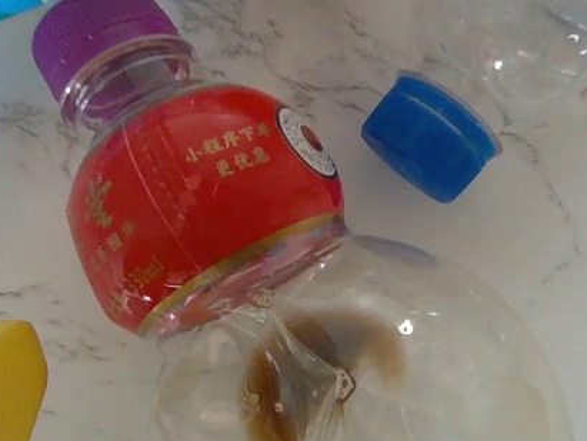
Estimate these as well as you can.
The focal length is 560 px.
Question: Which sits further from the lens, the point at (300, 254) or the point at (340, 107)?
Answer: The point at (340, 107)

Question: Which of the two, the point at (373, 76) or the point at (203, 184), is further from the camera?
Answer: The point at (373, 76)

Question: What's the distance to the point at (169, 44) from the camera position?
Answer: 4.5 inches

Question: How far is the point at (393, 94) to the point at (340, 107)?
Answer: 1.0 inches

